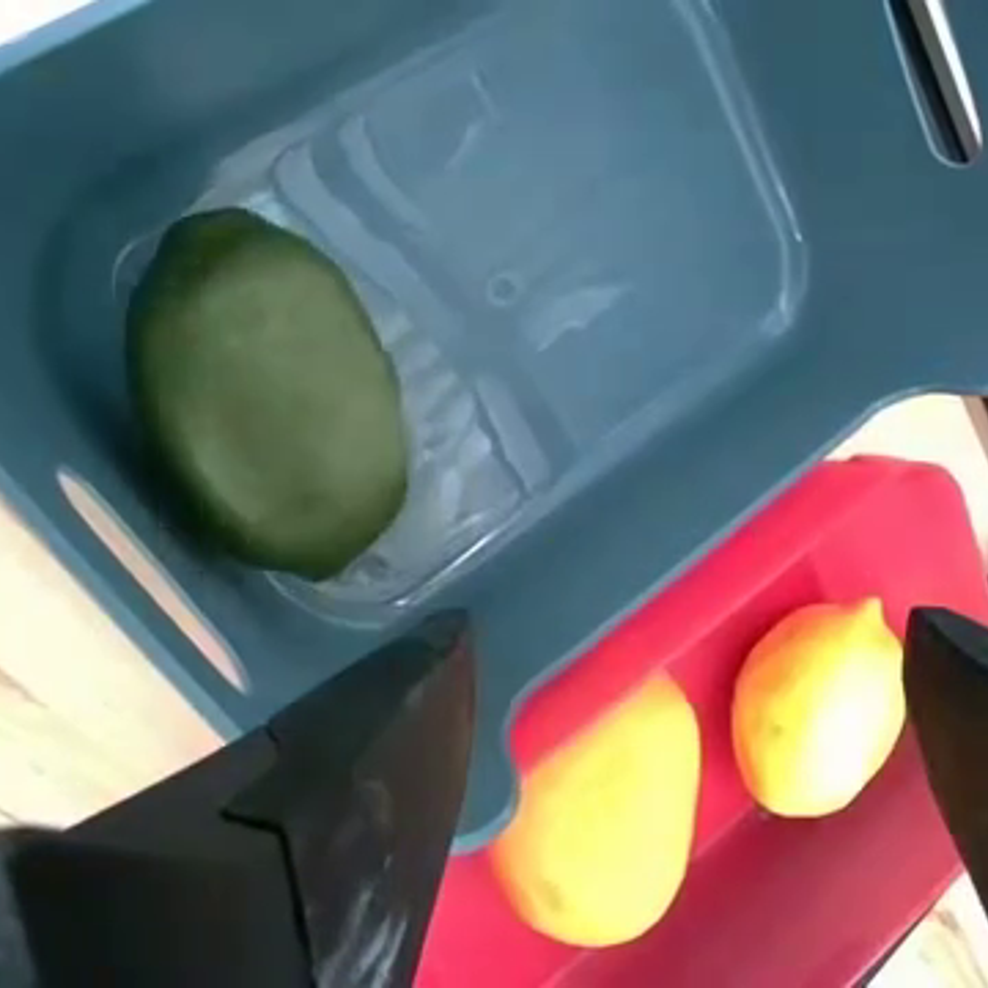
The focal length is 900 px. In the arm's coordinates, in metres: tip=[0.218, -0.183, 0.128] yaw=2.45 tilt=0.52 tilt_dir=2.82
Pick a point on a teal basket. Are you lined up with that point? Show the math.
Teal basket: at (874, 306)
Where the gripper would land: (407, 490)
Offset right in the image ≈ 0.123 m
Offset up in the image ≈ 0.046 m
Image right, in the arm's axes = (cos(yaw), sin(yaw)) = (cos(2.45), sin(2.45)) = (-0.770, 0.638)
Image up, in the arm's axes = (-sin(yaw), cos(yaw)) = (-0.638, -0.770)
Move = offset right · image right + offset up · image up = 0.123 · (-0.770, 0.638) + 0.046 · (-0.638, -0.770) = (-0.124, 0.043) m
New position = tip + move = (0.218, -0.183) + (-0.124, 0.043) = (0.094, -0.140) m
Length of the move = √((-0.124)² + 0.043²) = 0.131 m
Lined up (within 0.02 m)? 0.131 ≥ 0.02, so no
